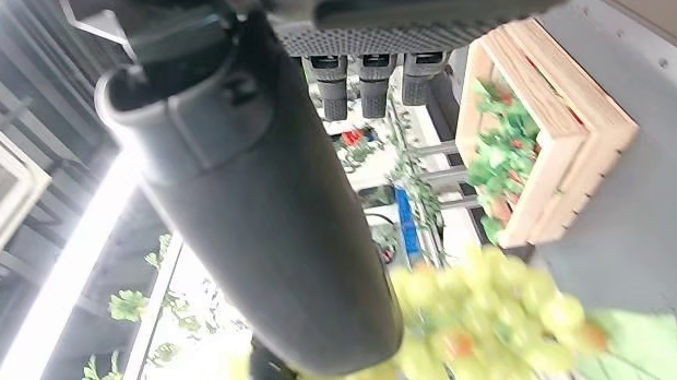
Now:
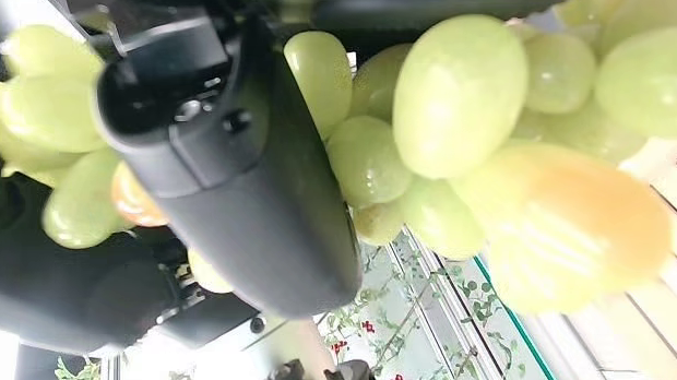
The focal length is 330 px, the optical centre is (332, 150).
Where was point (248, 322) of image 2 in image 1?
out of view
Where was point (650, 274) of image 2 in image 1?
out of view
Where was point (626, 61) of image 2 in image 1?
out of view
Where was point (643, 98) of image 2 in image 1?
out of view
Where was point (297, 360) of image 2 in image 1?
out of view
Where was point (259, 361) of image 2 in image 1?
out of view
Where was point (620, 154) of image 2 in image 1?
out of view
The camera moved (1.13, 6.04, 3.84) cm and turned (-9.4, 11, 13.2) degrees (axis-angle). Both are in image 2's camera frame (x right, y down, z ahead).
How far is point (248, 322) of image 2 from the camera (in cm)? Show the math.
Match in image 1: out of view, so can't triangulate
Estimated depth ≈ 16.5 cm
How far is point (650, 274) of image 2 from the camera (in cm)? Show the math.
Match in image 1: out of view, so can't triangulate
Estimated depth ≈ 6.0 cm
